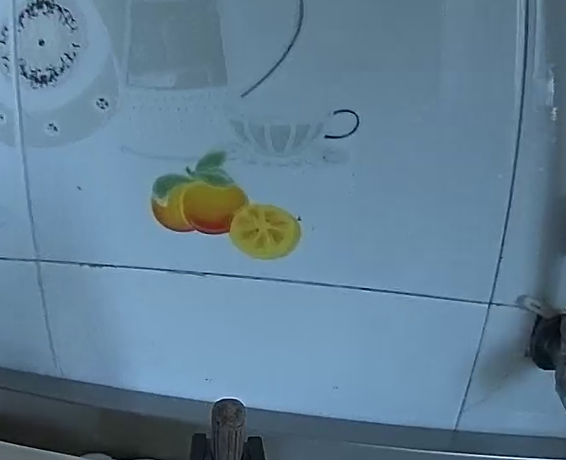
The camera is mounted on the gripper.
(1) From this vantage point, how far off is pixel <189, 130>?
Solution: 32.1 centimeters
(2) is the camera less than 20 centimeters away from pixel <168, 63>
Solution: No
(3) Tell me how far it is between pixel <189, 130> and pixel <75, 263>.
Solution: 13.4 centimeters
